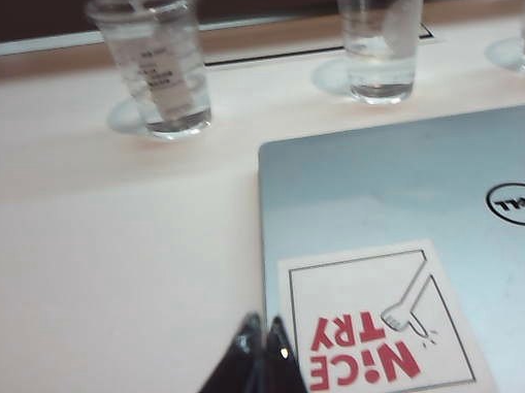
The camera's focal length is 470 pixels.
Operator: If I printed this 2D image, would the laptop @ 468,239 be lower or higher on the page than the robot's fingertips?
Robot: higher
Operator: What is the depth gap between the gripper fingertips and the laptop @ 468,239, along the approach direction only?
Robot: 14.9 cm
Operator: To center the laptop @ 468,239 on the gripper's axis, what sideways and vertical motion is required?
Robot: 10.0 cm to the right / 10.0 cm down
